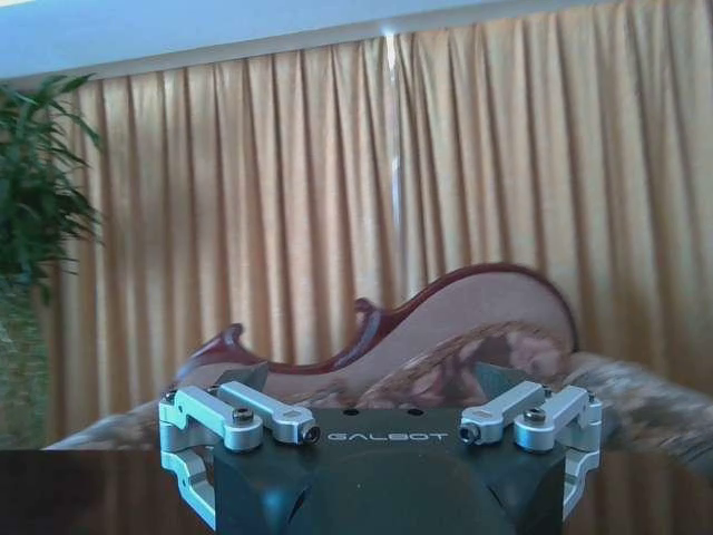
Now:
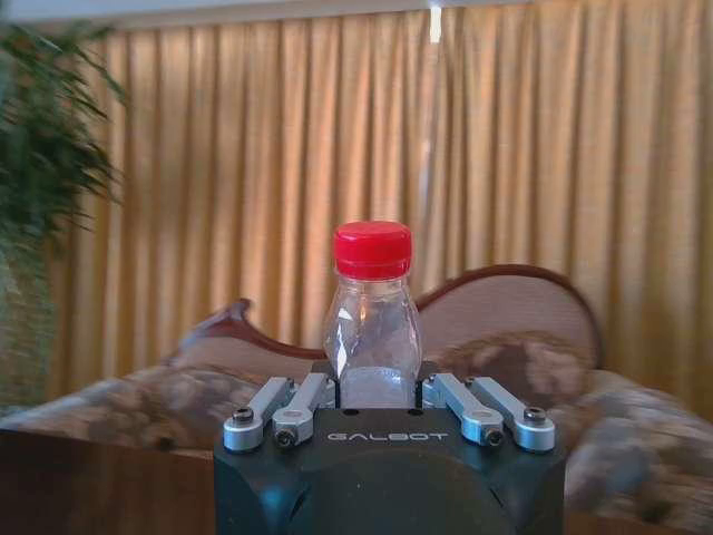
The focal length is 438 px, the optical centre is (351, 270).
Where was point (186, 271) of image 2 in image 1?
[175, 305]
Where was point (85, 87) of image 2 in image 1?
[62, 137]
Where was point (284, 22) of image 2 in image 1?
[249, 60]
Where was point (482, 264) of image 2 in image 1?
[459, 266]
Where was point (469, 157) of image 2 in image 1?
[436, 169]
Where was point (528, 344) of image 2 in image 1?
[509, 335]
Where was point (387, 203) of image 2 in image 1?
[363, 219]
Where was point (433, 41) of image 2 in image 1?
[391, 65]
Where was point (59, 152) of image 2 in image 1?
[42, 201]
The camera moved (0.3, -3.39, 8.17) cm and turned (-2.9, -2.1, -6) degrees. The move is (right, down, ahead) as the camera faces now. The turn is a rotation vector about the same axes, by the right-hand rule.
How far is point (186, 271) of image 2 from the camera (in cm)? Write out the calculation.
In image 1: (175, 305)
Lens distortion: small
Corrected for the turn = (175, 305) rotated by (2.9, 2.1, 6) degrees = (192, 265)
Disparity in x = 192 - 186 = 6 px, too small to triangulate
Depth by eye: about 246.0 cm
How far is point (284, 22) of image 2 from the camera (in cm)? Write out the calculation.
In image 1: (249, 60)
Lens distortion: small
Corrected for the turn = (249, 60) rotated by (2.9, 2.1, 6) degrees = (287, 25)
Disparity in x = 287 - 284 = 3 px, too small to triangulate
Depth by eye: about 232.3 cm
